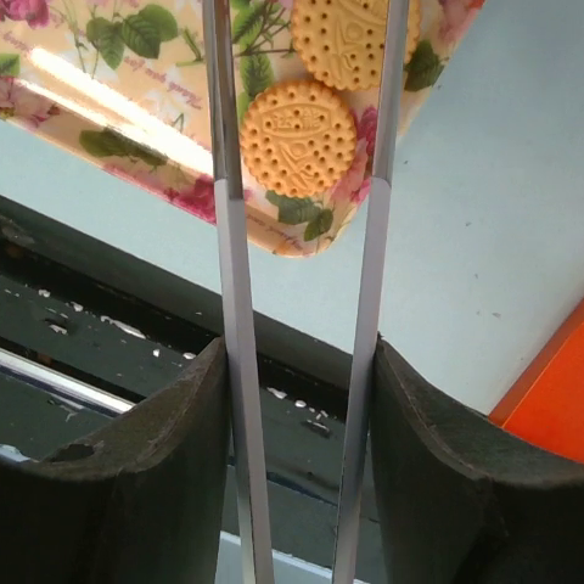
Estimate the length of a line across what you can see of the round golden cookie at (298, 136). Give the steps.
Physical span: about 4.6 cm
Opposite edges: (298, 82), (298, 196)
Span in pixels = 196 - 82 = 114 px
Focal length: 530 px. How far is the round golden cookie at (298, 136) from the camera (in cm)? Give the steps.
Depth = focal length * physical span / span in pixels = 530 * 4.6 / 114 = 21.4 cm
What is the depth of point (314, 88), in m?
0.203
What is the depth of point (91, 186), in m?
0.242
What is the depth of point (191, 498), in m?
0.082
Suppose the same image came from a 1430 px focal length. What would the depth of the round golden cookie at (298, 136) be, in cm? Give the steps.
Depth = focal length * physical span / span in pixels = 1430 * 4.6 / 114 = 57.7 cm
